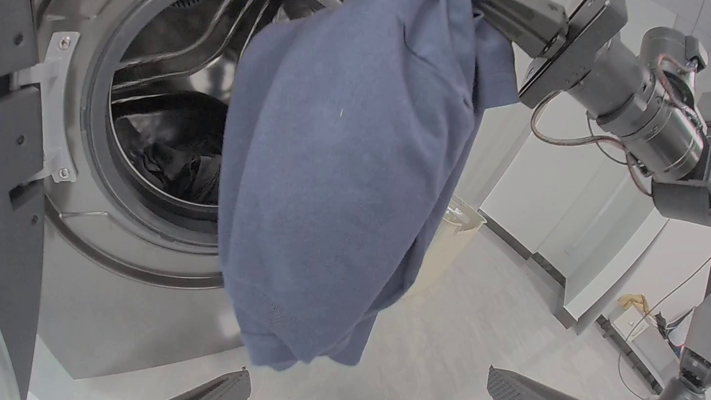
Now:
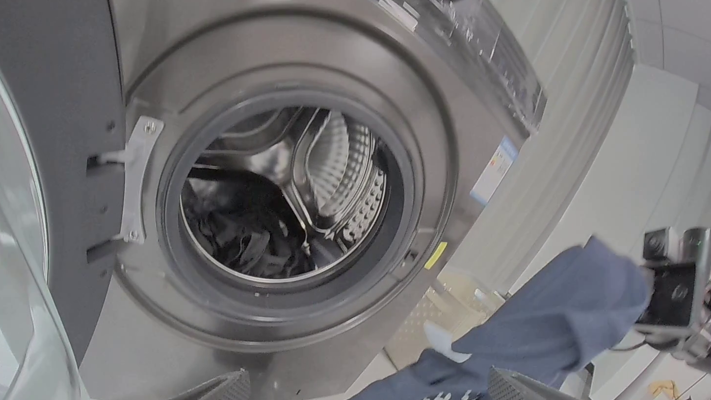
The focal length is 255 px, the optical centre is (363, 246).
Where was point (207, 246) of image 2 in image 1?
[152, 179]
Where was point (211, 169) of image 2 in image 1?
[151, 98]
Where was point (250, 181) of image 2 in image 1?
[195, 105]
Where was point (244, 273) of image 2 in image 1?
[198, 201]
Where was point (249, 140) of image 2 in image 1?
[187, 58]
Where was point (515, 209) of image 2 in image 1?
[484, 123]
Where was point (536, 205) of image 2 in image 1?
[505, 119]
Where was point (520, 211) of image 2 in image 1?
[490, 125]
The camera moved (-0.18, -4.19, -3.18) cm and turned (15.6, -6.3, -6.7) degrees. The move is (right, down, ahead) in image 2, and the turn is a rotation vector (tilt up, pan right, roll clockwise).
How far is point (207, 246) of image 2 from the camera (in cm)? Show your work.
In image 1: (152, 179)
Lens distortion: too large to triangulate
Estimated depth ≈ 43.8 cm
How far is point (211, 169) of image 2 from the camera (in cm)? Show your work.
In image 1: (151, 98)
Lens distortion: too large to triangulate
Estimated depth ≈ 47.3 cm
